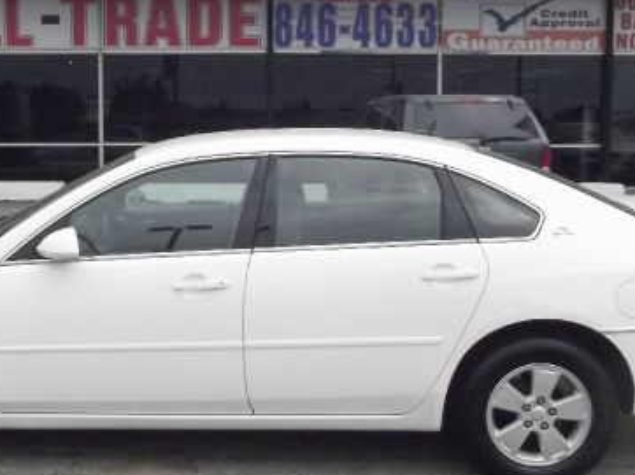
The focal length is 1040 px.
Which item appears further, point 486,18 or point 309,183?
point 486,18

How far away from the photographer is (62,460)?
482 cm

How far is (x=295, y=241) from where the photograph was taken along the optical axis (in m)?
4.58

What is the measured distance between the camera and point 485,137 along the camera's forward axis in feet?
34.8

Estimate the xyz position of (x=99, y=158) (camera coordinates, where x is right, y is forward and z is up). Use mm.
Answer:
(-3607, 16998, 1304)

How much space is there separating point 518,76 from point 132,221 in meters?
13.4

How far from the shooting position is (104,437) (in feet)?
16.9

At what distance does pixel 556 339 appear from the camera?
461 centimetres

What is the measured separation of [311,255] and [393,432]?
3.97 ft

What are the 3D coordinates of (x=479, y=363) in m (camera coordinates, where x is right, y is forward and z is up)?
(0.70, 4.59, -0.54)

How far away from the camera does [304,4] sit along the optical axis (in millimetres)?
16690

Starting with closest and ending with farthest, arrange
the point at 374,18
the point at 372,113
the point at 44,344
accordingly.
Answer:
the point at 44,344 → the point at 372,113 → the point at 374,18

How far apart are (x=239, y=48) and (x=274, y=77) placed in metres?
0.75

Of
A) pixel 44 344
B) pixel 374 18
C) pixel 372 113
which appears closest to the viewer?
pixel 44 344

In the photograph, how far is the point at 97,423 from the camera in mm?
4573

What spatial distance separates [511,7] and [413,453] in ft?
43.3

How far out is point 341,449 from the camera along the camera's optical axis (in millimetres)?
5075

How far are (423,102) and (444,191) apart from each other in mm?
6046

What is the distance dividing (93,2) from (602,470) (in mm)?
13652

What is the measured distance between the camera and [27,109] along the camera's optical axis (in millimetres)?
16900

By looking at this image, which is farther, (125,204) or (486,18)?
(486,18)

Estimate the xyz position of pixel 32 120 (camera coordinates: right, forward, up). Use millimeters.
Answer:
(-4710, 16912, 1942)

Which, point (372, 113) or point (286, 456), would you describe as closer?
point (286, 456)
